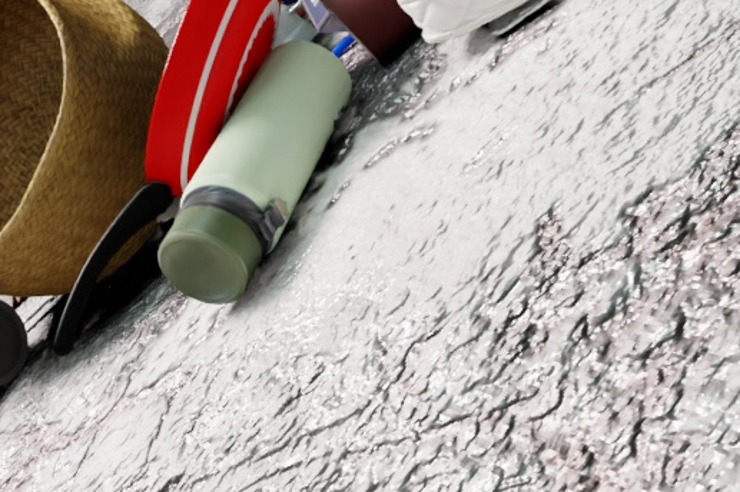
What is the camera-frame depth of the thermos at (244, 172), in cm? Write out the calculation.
Edge pixels: (328, 53), (183, 294)
True size across the line of sight ≈ 20.7 cm
Size in pixels = √((328 - 183)² + (294 - 53)²) = 281 px
Focal length ≈ 1310 px
Depth = focal length × true size / size in pixels = 1310 × 20.7 / 281 = 96.5 cm
